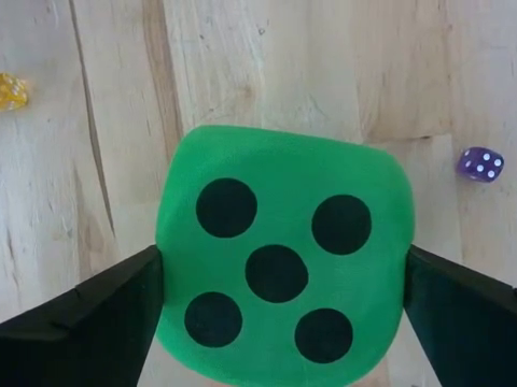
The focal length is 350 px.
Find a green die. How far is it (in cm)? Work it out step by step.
Location: (283, 253)
Edges: (157, 245), (403, 277)
Size in pixels = √((403 - 157)² + (277 - 245)²) = 248 px
True size ≈ 6.9 cm
Distance = focal length × true size / size in pixels = 350 × 6.9 / 248 = 9.7 cm
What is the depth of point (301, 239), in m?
0.096
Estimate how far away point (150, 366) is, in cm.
18.5
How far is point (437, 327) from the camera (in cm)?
8.6
